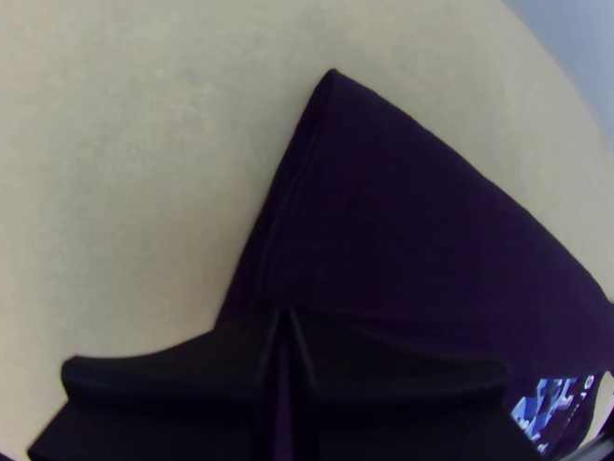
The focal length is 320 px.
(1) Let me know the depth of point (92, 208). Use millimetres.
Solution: about 114mm
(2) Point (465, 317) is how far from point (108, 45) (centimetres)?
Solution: about 25.4cm
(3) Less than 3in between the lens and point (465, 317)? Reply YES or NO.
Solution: NO
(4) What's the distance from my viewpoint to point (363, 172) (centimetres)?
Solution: about 15.6cm
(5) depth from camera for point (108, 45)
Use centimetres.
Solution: about 10.8cm
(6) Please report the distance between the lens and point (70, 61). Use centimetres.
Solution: about 10.2cm
